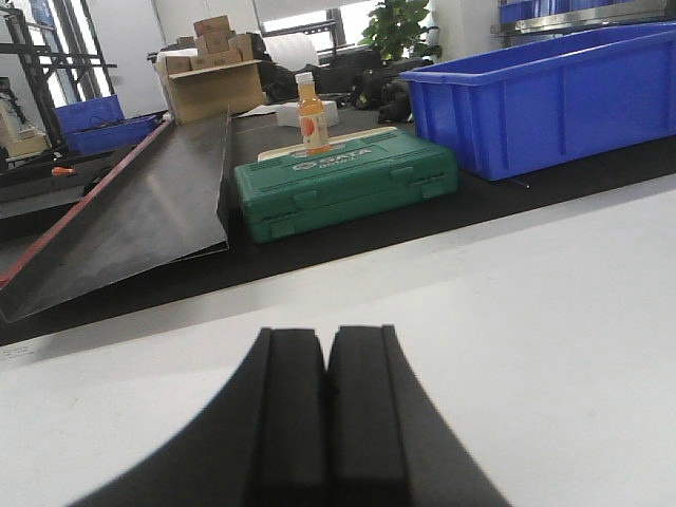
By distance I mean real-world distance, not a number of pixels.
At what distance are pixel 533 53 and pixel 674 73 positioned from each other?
328 millimetres

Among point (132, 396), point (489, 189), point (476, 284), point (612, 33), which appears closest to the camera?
point (132, 396)

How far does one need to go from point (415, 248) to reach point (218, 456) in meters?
0.702

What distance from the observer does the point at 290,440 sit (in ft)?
0.264

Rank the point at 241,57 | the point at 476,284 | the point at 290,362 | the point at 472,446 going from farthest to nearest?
the point at 241,57
the point at 476,284
the point at 472,446
the point at 290,362

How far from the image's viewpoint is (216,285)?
0.762 metres

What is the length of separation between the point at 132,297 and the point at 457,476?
749mm

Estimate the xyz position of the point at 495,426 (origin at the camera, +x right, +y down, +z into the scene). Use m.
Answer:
(0.133, 0.153, 0.412)

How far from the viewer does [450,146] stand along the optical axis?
3.171 ft

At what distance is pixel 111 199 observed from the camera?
1218mm

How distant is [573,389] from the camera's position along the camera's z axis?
433 mm

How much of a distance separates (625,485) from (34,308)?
68.0 cm

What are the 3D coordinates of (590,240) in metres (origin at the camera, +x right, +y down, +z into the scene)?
(0.341, 0.012, 0.678)

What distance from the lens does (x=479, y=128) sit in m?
0.830

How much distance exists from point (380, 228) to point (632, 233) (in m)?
0.334

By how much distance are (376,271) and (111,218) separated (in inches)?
23.82

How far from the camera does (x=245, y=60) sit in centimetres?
268.8

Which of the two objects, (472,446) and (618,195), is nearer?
(472,446)

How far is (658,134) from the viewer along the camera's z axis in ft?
2.877

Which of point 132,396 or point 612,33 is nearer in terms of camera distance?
point 132,396

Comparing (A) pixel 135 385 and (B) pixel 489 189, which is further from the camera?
(B) pixel 489 189

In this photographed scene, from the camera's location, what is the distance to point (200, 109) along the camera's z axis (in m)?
2.634

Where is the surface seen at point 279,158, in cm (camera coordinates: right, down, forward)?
(-8.9, -13.7, 98.4)
